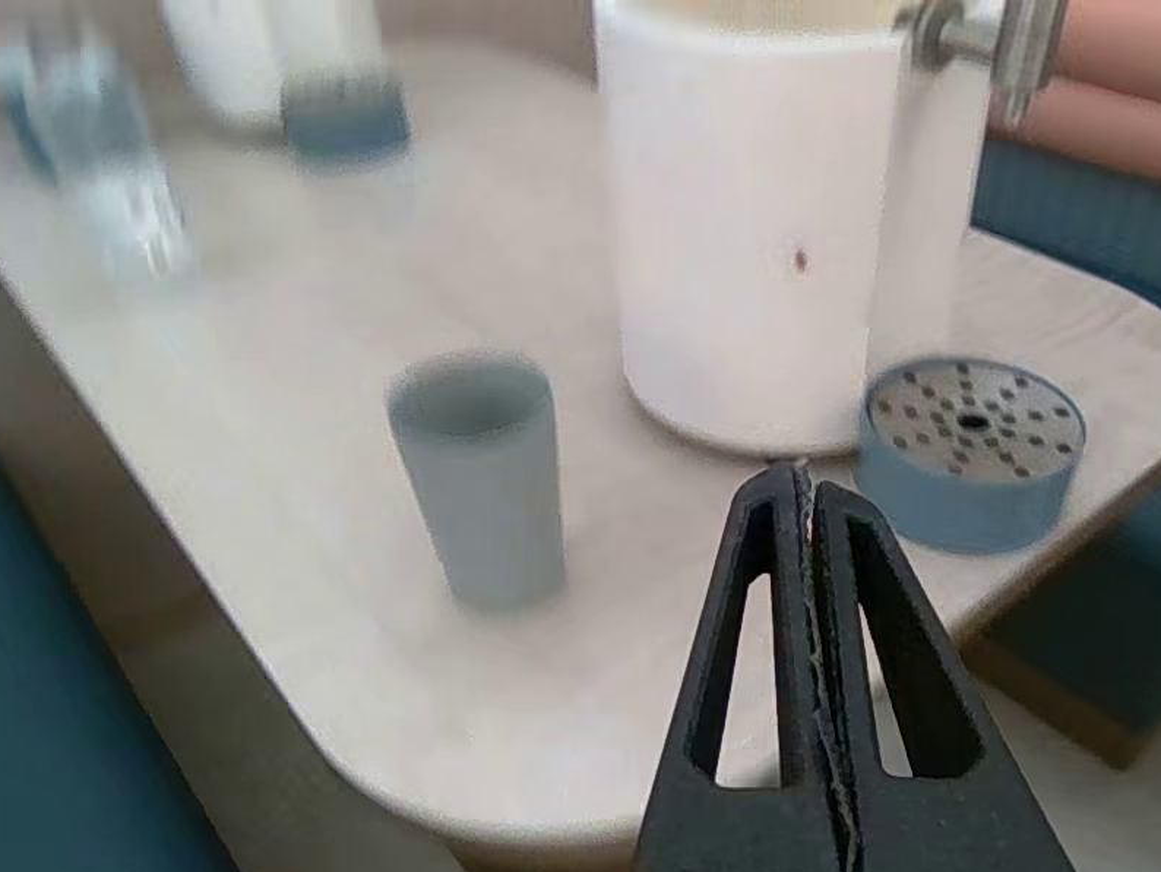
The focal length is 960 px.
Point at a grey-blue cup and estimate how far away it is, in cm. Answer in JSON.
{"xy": [478, 476], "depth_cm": 43.5}
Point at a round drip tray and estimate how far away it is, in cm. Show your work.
Location: (974, 451)
Edge pixels: (859, 438), (1075, 474)
Span in the image = sqrt((1075 - 859)^2 + (474 - 438)^2) = 219 px
True span ≈ 11.6 cm
Distance = focal length * true span / span in the image = 960 * 11.6 / 219 = 50.8 cm
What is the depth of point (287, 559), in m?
0.550
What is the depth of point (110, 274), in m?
0.840
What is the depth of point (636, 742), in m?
0.446
